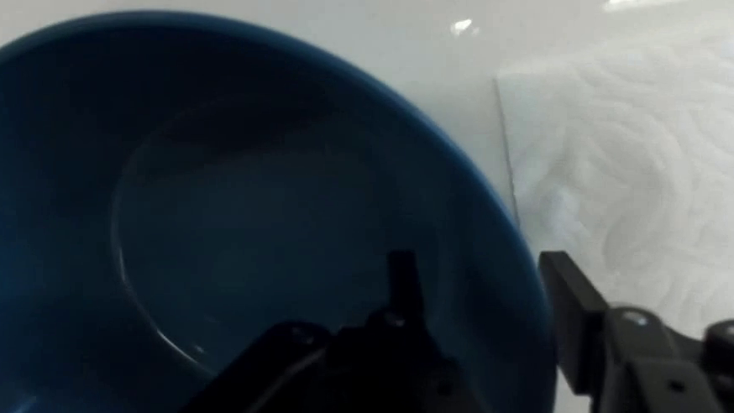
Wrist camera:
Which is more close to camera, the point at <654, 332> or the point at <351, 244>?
point at <654, 332>
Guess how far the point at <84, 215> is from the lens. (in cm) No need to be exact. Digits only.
20
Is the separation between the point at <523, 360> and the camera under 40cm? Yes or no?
yes
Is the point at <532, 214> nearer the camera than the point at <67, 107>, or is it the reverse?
point at <67, 107>
